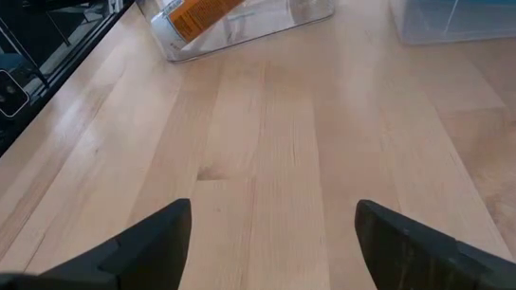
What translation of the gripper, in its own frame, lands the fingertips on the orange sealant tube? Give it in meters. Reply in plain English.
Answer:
To get to the orange sealant tube: 0.075 m to the left, 0.098 m up and 0.296 m forward.
